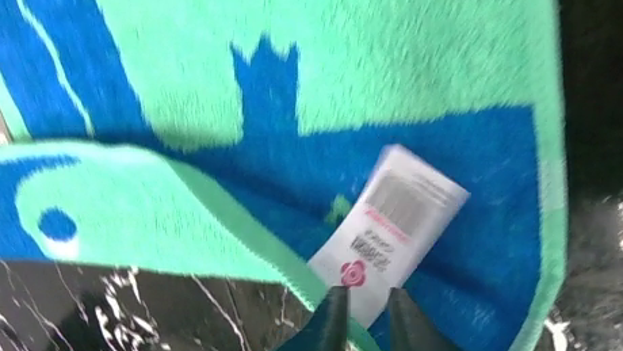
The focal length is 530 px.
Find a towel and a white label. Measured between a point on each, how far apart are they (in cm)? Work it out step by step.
Towel: pixel (341, 22), depth ≈ 15.6 cm
White label: pixel (389, 232), depth ≈ 16.0 cm
Gap in the image plane ≈ 6.3 cm
Depth gap = 16.0 − 15.6 = 0.4 cm
Straight-line distance = √(gap in the image plane² + depth gap²) = √(6.3² + 0.4²) = 6.3 cm
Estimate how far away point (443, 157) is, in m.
0.163
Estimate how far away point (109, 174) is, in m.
0.222
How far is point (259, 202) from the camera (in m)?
0.192
